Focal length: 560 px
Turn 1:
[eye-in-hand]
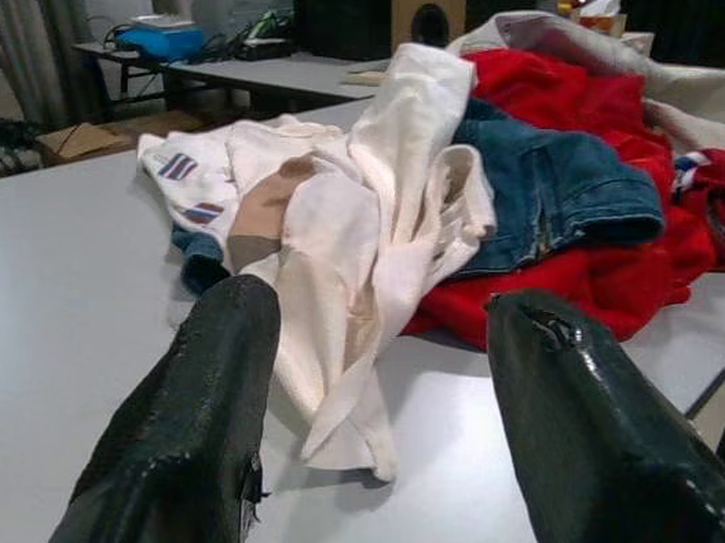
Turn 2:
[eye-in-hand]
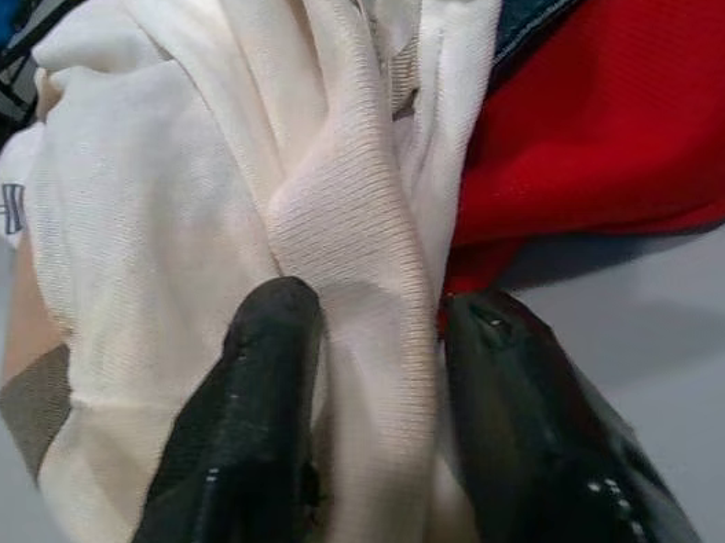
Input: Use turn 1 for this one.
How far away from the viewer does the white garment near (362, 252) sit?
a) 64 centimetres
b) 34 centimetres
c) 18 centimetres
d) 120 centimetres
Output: b
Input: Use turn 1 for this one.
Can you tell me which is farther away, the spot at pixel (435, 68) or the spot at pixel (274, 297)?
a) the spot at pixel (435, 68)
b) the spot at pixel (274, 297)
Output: a
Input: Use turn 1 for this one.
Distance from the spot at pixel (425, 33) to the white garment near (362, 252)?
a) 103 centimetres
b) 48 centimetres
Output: a
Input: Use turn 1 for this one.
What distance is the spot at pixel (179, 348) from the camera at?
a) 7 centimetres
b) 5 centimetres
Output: a
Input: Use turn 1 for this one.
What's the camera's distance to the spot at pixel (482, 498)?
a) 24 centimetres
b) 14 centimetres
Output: a
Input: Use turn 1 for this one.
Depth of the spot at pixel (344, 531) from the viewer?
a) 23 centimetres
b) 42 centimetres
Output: a
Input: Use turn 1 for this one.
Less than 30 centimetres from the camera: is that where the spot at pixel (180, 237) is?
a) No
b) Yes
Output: a
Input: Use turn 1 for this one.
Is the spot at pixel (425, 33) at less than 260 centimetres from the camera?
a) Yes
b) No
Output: a
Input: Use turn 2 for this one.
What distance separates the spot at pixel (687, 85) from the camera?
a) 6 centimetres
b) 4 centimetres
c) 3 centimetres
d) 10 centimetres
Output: d
